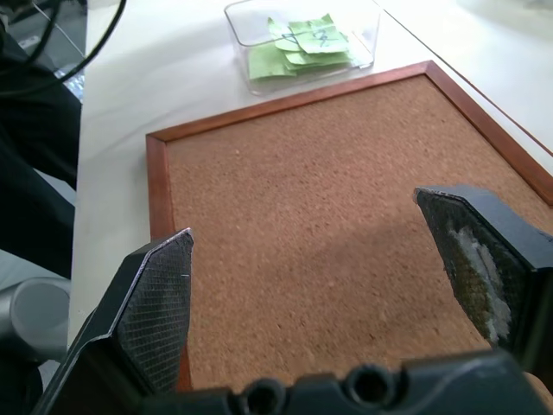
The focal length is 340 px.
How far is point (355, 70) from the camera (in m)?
0.367
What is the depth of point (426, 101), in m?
0.315
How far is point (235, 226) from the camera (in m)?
0.253
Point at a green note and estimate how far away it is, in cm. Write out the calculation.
Pixel: (265, 60)
Endpoints: (248, 62), (285, 59)
Apparent span = sqrt((285 - 248)**2 + (62 - 59)**2) = 37 px
True span ~ 4.1 cm
Depth = focal length * true span / apparent span = 340 * 4.1 / 37 = 37.7 cm
